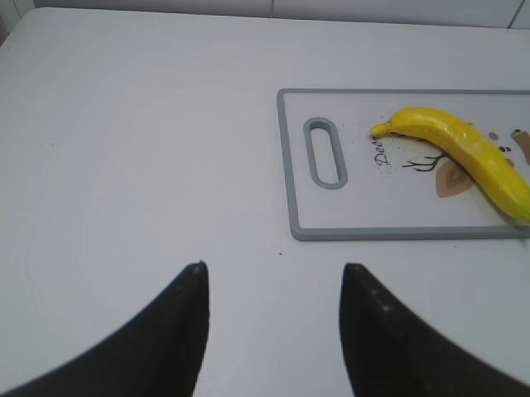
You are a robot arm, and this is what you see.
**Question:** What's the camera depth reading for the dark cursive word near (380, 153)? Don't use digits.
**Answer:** Four hundred sixty-six millimetres.

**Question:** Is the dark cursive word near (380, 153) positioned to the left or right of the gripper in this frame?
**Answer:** Right.

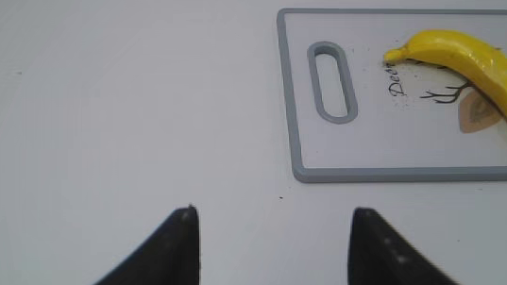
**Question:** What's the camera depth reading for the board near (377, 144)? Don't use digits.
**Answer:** Four hundred sixteen millimetres.

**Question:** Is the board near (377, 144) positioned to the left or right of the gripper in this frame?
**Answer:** Right.

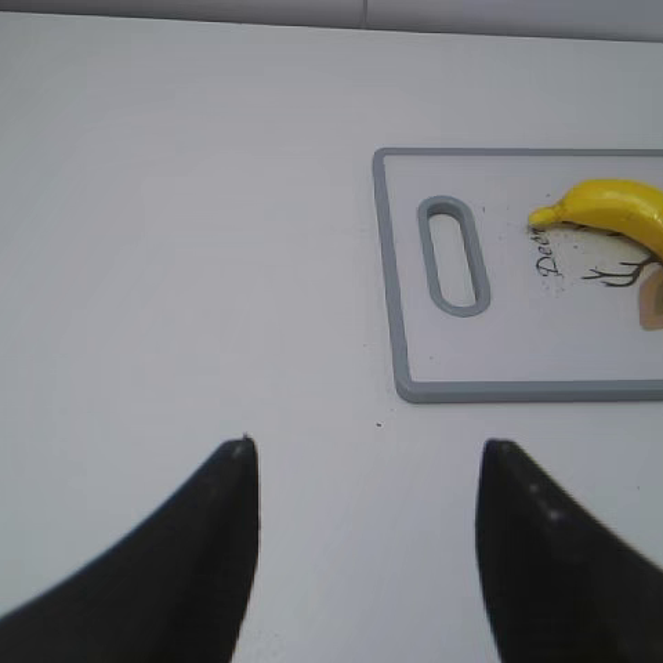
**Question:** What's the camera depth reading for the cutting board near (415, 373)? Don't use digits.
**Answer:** Four hundred one millimetres.

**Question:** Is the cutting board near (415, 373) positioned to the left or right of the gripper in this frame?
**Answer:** Right.

